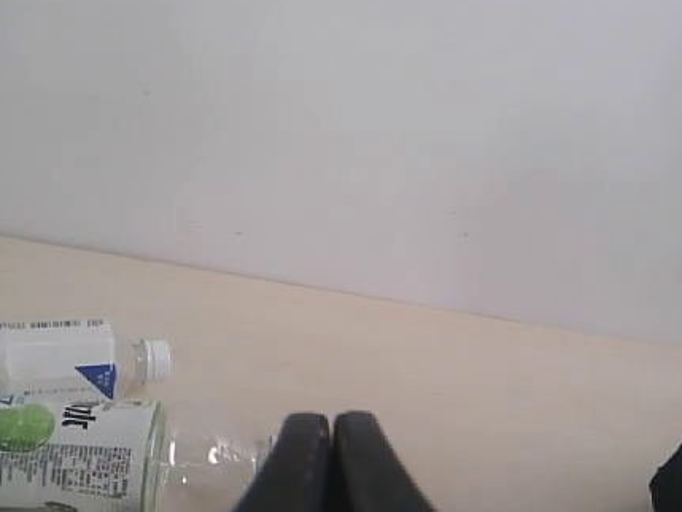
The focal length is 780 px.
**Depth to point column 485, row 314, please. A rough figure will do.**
Roughly 76 cm.

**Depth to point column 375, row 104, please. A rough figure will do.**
Roughly 68 cm.

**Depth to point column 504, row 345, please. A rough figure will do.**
Roughly 72 cm.

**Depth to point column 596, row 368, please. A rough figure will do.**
Roughly 71 cm.

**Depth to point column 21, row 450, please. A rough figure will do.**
Roughly 42 cm.

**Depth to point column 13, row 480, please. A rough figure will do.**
Roughly 42 cm.

